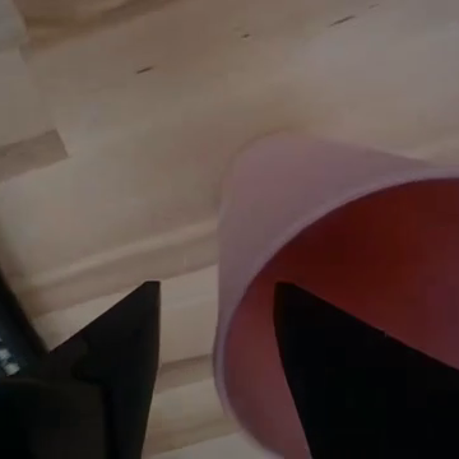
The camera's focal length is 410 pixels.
Q1. What's the distance to the small pink cup at (441, 249) from the camera position?
(A) 21.6 centimetres (B) 12.7 centimetres (C) 36.9 centimetres
A1. B

Q2. What's the sideways correction so the jaws line up with the small pink cup at (441, 249)?
(A) right by 6.9 centimetres (B) left by 6.9 centimetres
A2. A

Q3. In the eye-in-hand camera, how far vertically is the small pink cup at (441, 249) from the gripper's approach line? Measure in cm.
A3. up by 0.7 centimetres

